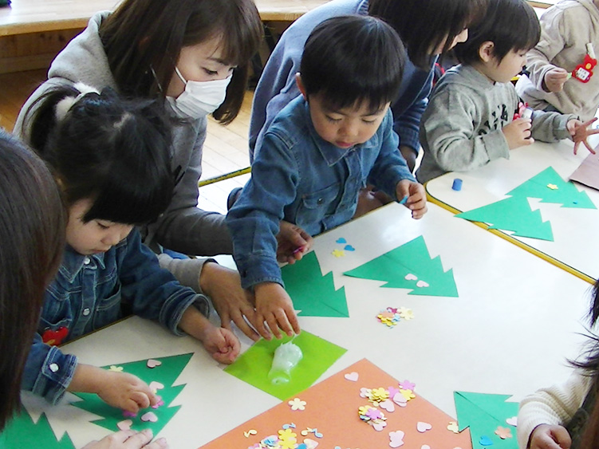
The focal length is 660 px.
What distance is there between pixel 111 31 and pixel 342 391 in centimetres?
84

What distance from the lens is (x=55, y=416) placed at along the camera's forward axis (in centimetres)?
93

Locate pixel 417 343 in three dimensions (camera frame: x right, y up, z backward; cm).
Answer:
(20, -20, -112)

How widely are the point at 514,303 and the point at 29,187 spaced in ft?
3.03

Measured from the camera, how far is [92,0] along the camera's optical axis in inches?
133

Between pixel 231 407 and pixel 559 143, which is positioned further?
pixel 559 143

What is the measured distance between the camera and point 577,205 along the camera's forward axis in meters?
1.63

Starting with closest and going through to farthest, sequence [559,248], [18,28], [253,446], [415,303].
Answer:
[253,446]
[415,303]
[559,248]
[18,28]

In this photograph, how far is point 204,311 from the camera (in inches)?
44.7

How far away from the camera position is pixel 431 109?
5.87ft

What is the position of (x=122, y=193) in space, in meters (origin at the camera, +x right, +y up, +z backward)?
(-0.27, 0.05, -1.01)

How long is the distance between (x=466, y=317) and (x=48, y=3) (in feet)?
9.26

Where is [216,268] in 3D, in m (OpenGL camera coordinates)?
(-0.16, -0.08, -1.26)

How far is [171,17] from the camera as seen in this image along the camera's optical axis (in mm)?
1252

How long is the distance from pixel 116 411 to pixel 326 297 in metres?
0.43

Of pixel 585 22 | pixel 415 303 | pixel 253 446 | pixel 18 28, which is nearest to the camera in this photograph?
pixel 253 446

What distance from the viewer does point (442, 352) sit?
111 cm

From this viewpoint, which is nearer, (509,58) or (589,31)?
(509,58)

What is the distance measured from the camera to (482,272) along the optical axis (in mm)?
1331

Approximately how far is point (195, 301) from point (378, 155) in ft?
2.11

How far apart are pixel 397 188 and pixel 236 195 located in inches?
16.3

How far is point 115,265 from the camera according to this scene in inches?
45.2

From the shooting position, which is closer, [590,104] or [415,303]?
[415,303]
